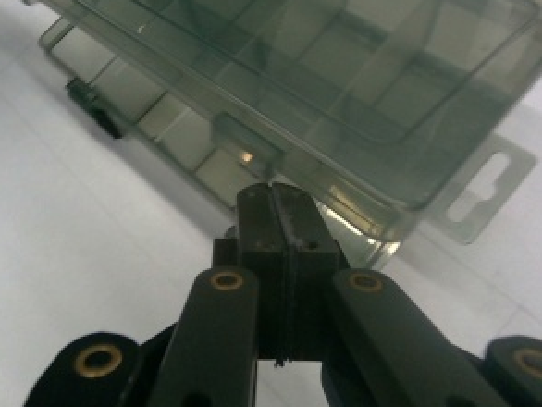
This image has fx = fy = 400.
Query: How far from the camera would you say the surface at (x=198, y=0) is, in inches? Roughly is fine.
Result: 8 in
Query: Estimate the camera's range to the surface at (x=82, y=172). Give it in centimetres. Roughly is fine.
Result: 22 cm
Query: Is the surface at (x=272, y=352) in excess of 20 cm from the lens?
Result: no
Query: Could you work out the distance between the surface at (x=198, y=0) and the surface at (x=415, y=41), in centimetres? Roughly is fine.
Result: 11 cm
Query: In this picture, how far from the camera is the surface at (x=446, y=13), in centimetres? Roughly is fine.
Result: 18 cm
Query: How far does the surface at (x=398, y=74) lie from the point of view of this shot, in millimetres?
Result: 199 mm
